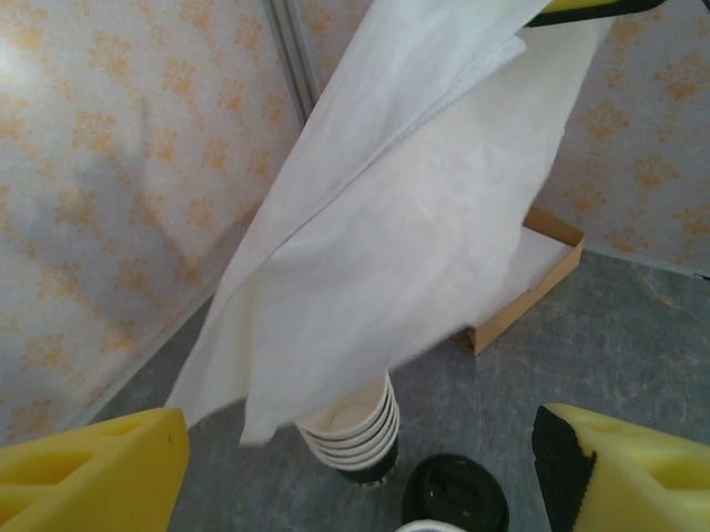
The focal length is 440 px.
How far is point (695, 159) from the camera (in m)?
0.525
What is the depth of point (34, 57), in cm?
45.9
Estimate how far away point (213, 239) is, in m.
0.733
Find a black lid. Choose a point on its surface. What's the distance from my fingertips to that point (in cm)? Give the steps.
Where the fingertips would meet: pixel (355, 428), depth ~ 9.4 cm
Black lid: pixel (452, 490), depth ~ 37.7 cm
Ahead = object depth - fingertip depth = 37.7 - 9.4 = 28.3 cm
Right of the fingertips ~ 8.8 cm
Down from the fingertips ~ 16.0 cm
Distance = sqrt(ahead**2 + right**2 + down**2) = sqrt(28.3**2 + 8.8**2 + 16.0**2) = 33.7 cm
